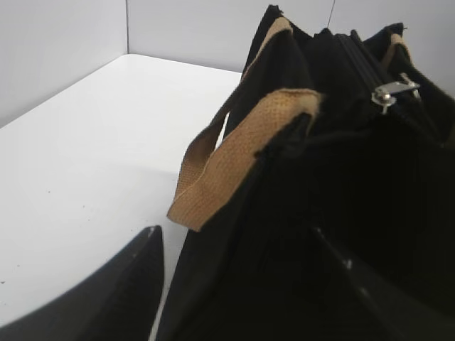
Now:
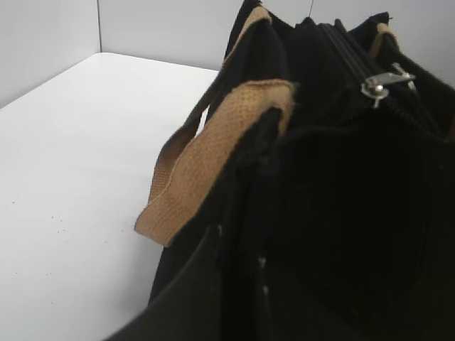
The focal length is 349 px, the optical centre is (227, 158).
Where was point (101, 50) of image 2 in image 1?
[128, 52]
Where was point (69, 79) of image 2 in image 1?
[98, 79]
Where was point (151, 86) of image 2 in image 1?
[174, 87]
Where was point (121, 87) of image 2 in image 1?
[147, 87]
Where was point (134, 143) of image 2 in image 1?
[158, 141]
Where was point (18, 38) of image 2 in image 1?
[53, 40]
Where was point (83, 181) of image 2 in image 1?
[111, 175]
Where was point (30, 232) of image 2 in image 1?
[64, 219]
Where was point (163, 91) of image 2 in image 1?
[186, 92]
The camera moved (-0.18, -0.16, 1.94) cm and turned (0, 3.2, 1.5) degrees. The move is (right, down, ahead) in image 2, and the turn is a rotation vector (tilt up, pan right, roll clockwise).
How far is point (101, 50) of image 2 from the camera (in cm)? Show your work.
Same point in image 1: (128, 52)
Lens distortion: small
Corrected for the turn = (128, 52) rotated by (0, -3.2, -1.5) degrees = (104, 53)
Disparity in x = 104 − 101 = 3 px, too small to triangulate
Estimated depth ≈ 64.9 cm
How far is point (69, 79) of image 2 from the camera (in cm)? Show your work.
Same point in image 1: (98, 79)
Lens distortion: small
Corrected for the turn = (98, 79) rotated by (0, -3.2, -1.5) degrees = (73, 81)
Disparity in x = 73 − 69 = 4 px, too small to triangulate
Estimated depth ≈ 53.1 cm
